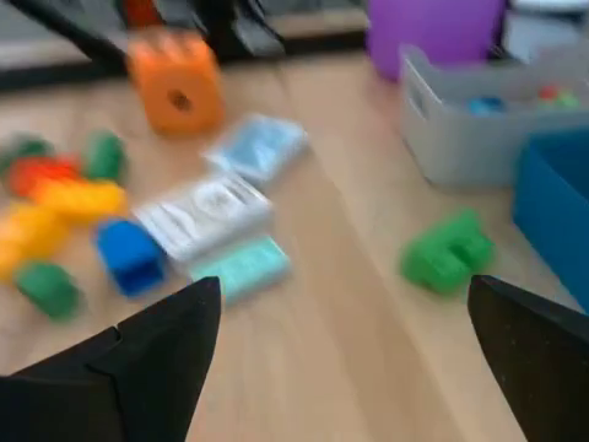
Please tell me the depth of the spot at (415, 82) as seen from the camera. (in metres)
0.357 m.
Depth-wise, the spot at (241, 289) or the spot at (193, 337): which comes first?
The spot at (193, 337).
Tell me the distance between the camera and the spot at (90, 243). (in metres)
0.323 m.
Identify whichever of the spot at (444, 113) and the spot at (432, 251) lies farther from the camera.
The spot at (444, 113).
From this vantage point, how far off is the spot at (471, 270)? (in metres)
0.274 m.
